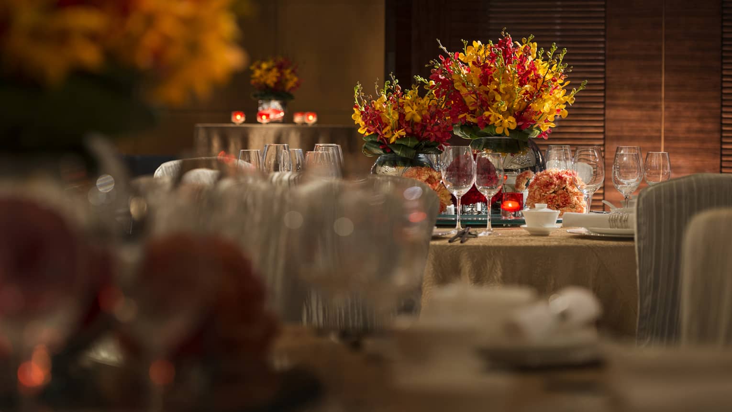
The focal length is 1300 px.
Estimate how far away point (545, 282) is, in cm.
329.1
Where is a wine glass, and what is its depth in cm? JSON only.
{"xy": [458, 173], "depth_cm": 336.0}
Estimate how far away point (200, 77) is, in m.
1.97
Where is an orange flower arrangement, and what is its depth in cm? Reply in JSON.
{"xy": [557, 191], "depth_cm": 381.7}
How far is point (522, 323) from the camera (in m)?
2.06
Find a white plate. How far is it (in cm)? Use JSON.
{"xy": [599, 235], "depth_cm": 339.2}
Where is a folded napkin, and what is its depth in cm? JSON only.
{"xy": [596, 220], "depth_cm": 347.5}
